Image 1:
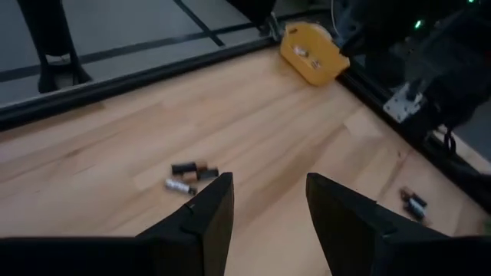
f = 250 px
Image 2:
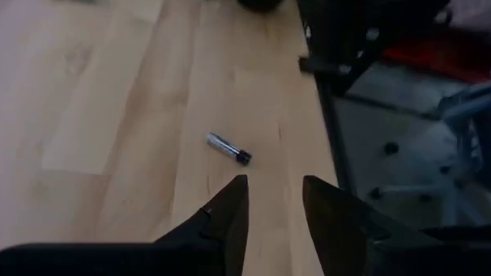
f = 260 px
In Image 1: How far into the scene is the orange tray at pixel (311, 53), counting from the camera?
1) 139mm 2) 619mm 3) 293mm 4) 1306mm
2
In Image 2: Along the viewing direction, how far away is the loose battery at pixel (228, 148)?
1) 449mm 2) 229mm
2
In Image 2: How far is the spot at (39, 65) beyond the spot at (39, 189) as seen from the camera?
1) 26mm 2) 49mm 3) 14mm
2
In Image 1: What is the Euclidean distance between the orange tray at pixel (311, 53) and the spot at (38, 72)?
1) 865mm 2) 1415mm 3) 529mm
2
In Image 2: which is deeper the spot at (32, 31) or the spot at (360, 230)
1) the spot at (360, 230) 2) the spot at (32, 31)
2
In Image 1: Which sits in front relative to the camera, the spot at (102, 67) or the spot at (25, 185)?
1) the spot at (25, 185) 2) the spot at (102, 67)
1
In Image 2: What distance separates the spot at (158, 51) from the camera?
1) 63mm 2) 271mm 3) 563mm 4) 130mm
2
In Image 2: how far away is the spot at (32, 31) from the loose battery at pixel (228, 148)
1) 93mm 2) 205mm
2
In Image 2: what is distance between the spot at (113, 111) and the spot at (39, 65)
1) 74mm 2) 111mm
1
